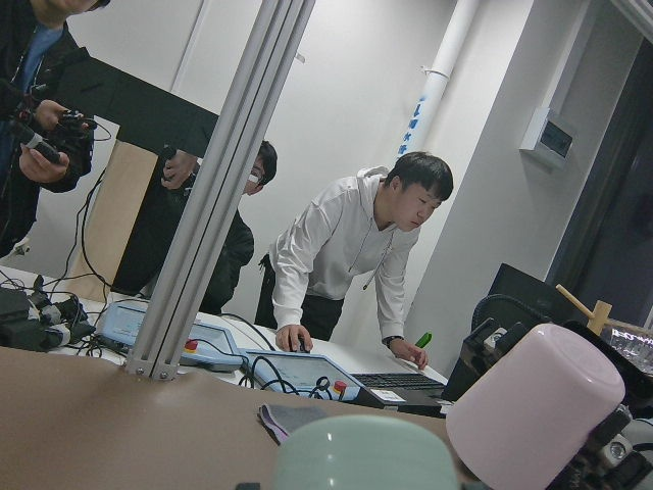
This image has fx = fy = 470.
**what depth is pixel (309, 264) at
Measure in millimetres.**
1617 millimetres.

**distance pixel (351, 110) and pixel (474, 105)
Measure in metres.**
0.715 metres.

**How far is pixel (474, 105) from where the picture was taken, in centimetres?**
251.8 centimetres.

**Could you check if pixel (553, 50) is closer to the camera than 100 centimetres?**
No.

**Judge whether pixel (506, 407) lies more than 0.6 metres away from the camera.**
No.

